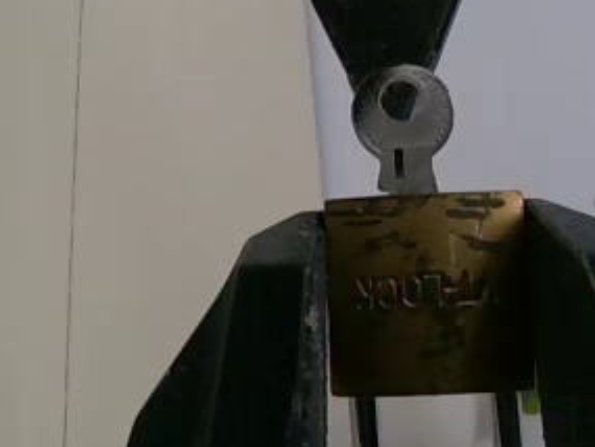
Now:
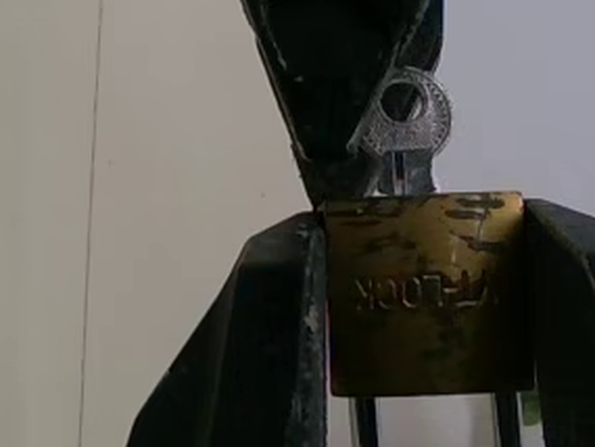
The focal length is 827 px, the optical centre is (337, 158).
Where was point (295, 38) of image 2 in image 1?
moved
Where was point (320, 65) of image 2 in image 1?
moved
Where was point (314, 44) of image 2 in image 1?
moved
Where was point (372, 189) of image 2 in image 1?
moved
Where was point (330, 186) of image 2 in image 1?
moved
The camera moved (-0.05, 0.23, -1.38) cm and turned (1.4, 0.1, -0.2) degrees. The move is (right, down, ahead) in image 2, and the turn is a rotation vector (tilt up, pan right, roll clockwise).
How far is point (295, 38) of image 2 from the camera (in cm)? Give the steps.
In image 1: it moved, so can't triangulate
Depth by eye: about 9.2 cm
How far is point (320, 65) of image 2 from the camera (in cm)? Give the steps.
In image 1: it moved, so can't triangulate
Depth by eye: about 9.3 cm
